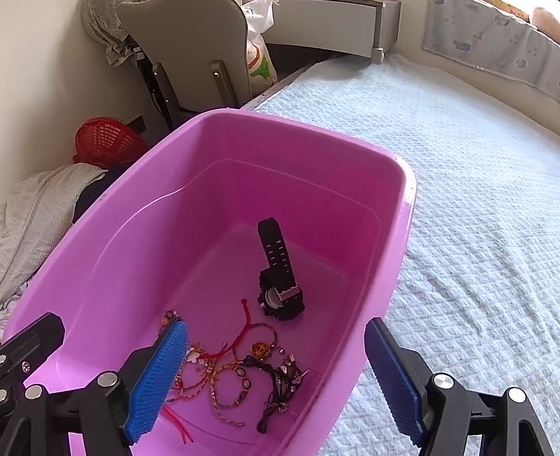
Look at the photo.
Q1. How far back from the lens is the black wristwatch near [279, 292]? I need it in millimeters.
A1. Depth: 294 millimeters.

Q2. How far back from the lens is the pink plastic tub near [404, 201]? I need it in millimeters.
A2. Depth: 205 millimeters.

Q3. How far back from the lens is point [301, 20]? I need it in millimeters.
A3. Depth: 727 millimeters.

